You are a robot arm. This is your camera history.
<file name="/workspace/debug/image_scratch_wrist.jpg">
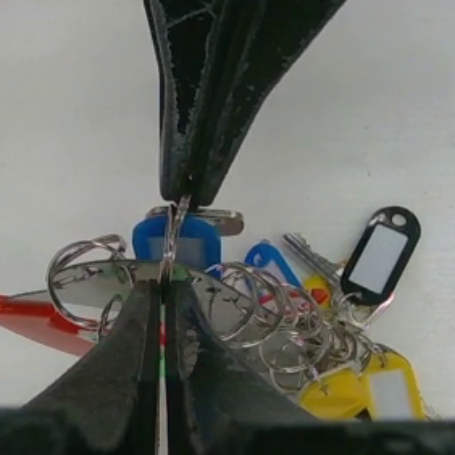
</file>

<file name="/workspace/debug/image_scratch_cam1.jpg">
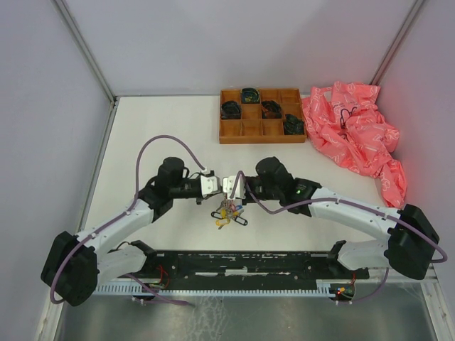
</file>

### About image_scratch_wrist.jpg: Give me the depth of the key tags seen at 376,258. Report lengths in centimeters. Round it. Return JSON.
{"result_cm": 27}

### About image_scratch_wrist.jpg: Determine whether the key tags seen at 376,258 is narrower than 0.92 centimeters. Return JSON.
{"result": false}

